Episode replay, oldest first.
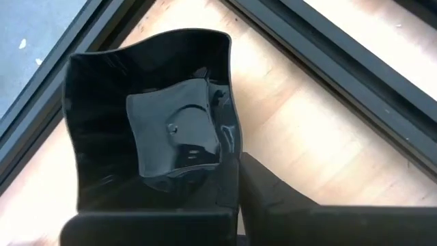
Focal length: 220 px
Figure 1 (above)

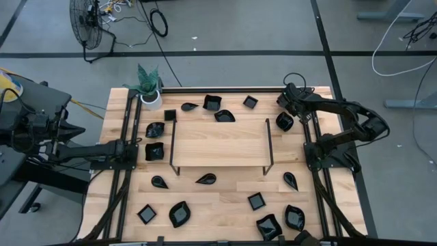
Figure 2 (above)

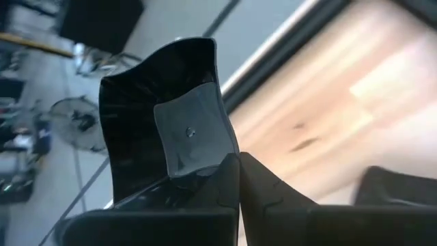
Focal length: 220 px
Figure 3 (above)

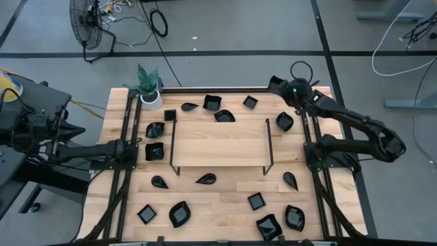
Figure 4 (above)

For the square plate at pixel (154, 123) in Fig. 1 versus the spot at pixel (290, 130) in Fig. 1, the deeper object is the square plate at pixel (154, 123) in Fig. 1.
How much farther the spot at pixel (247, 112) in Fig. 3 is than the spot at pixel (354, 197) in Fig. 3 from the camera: 9.6 centimeters.
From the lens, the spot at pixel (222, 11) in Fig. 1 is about 13.3 centimeters away.
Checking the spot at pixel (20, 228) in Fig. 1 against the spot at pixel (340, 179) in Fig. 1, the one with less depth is the spot at pixel (340, 179) in Fig. 1.
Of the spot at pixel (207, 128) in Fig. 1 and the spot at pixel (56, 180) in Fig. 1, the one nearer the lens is the spot at pixel (207, 128) in Fig. 1.
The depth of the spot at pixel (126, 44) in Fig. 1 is 14.9 centimeters.
